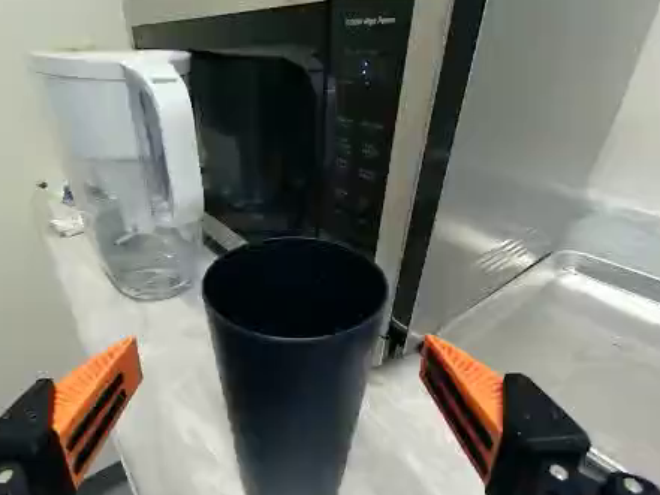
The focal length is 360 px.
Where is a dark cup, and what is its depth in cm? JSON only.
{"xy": [294, 409], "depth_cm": 15.8}
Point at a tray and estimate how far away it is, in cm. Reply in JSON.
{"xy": [623, 326], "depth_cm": 37.8}
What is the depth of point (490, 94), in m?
0.21
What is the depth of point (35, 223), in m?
0.69
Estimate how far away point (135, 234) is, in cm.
38.6
